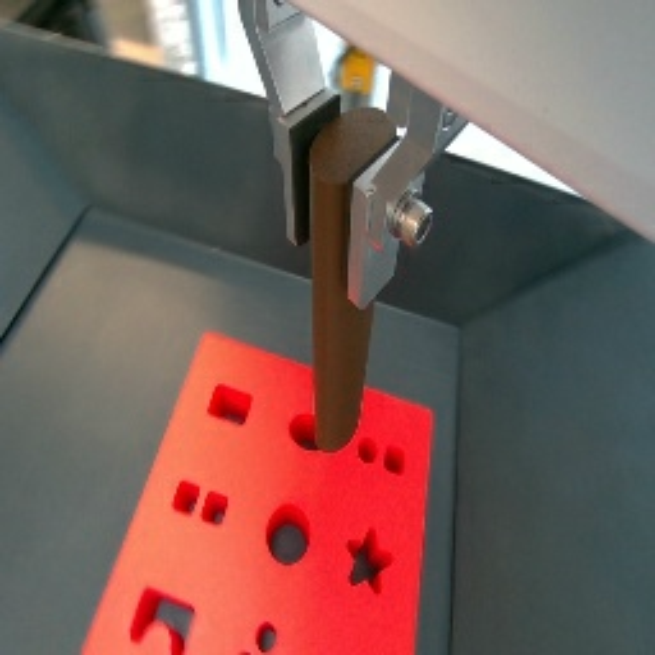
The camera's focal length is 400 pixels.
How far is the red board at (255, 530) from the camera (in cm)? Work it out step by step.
Actual size: about 22.5 cm
Edge pixels: (144, 491), (419, 588)
Apparent size = sqrt((419 - 144)^2 + (588 - 491)^2) = 292 px
Distance from the camera = focal length * actual size / apparent size = 400 * 22.5 / 292 = 30.8 cm
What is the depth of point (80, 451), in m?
0.377
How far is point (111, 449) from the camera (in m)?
0.381
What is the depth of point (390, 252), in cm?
13.2
